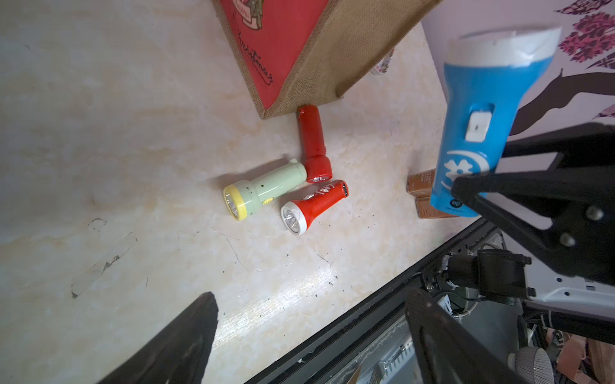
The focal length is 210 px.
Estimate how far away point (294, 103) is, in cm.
36.1
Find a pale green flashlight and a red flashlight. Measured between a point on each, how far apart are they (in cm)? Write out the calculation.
Pale green flashlight: pixel (246, 195), depth ≈ 26.9 cm
Red flashlight: pixel (299, 212), depth ≈ 29.9 cm
Difference across the image ≈ 6.9 cm
Depth difference = 29.9 - 26.9 = 3.0 cm
Straight-line distance = √(difference across the image² + depth difference²) = √(6.9² + 3.0²) = 7.5 cm
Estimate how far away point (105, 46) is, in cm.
26.1
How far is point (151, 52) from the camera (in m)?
0.284
